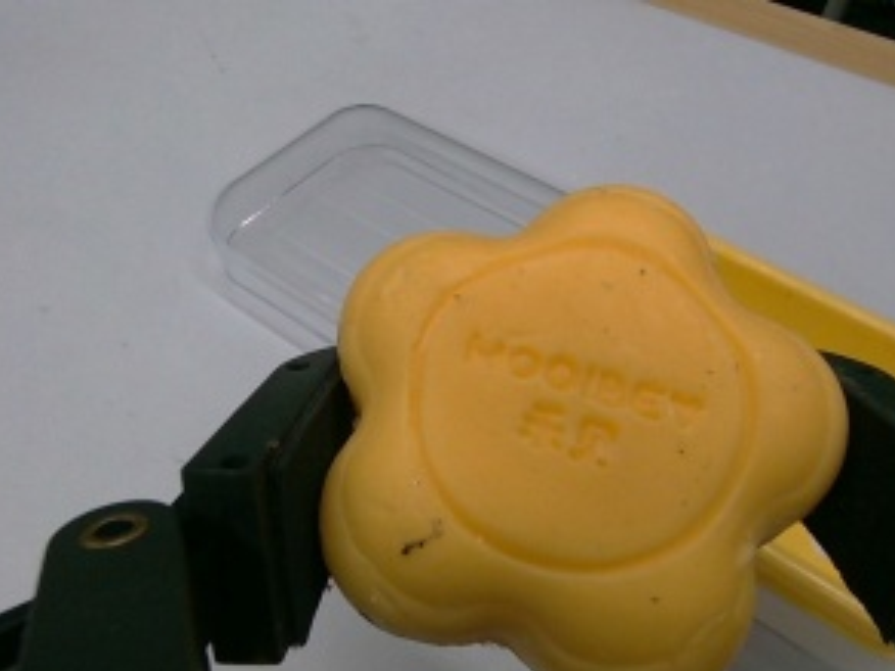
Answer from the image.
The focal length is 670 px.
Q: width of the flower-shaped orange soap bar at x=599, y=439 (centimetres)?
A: 5.3
